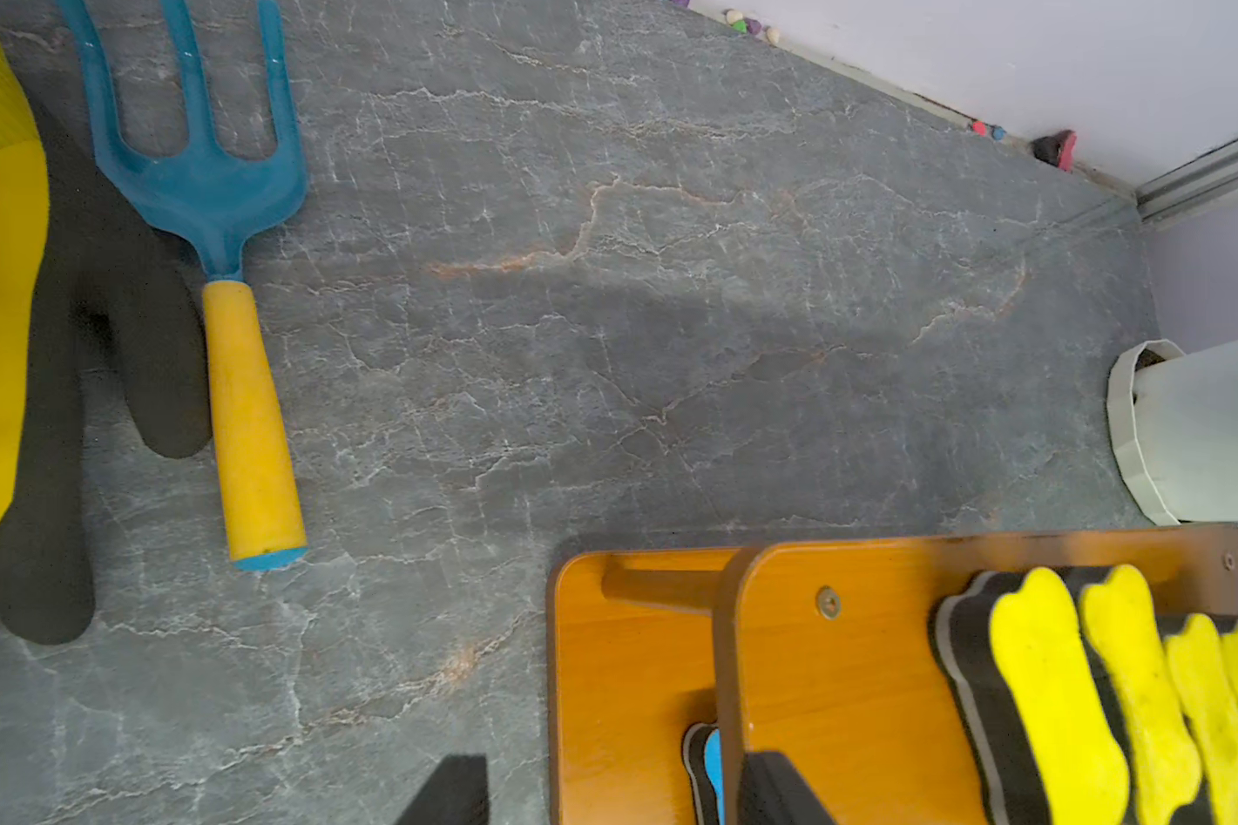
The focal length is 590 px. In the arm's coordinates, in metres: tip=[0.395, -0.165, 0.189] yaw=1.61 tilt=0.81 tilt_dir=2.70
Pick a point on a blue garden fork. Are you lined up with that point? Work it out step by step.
Blue garden fork: at (210, 195)
Spot straight below the gripper: (425, 672)
Offset right in the picture ~ -0.095 m
Offset up in the picture ~ 0.172 m
Picture right, in the arm's axes = (cos(yaw), sin(yaw)) = (cos(1.61), sin(1.61)) = (-0.039, 0.999)
Picture up, in the arm's axes = (-sin(yaw), cos(yaw)) = (-0.999, -0.039)
Move = offset right * picture right + offset up * picture up = -0.095 * (-0.039, 0.999) + 0.172 * (-0.999, -0.039) = (-0.168, -0.102) m
Target = tip + move = (0.395, -0.165) + (-0.168, -0.102) = (0.227, -0.267) m
Distance to move = sqrt((-0.168)**2 + (-0.102)**2) = 0.197 m
Lined up (within 0.02 m)? 0.197 >= 0.02, so no
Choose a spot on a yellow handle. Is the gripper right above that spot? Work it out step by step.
Yellow handle: at (251, 442)
Spot straight below the gripper: (425, 672)
Offset right in the picture ~ -0.070 m
Offset up in the picture ~ 0.080 m
Picture right, in the arm's axes = (cos(yaw), sin(yaw)) = (cos(1.61), sin(1.61)) = (-0.039, 0.999)
Picture up, in the arm's axes = (-sin(yaw), cos(yaw)) = (-0.999, -0.039)
Move = offset right * picture right + offset up * picture up = -0.070 * (-0.039, 0.999) + 0.080 * (-0.999, -0.039) = (-0.077, -0.073) m
Target = tip + move = (0.395, -0.165) + (-0.077, -0.073) = (0.318, -0.238) m
Distance to move = sqrt((-0.077)**2 + (-0.073)**2) = 0.106 m
Lined up (within 0.02 m)? 0.106 >= 0.02, so no
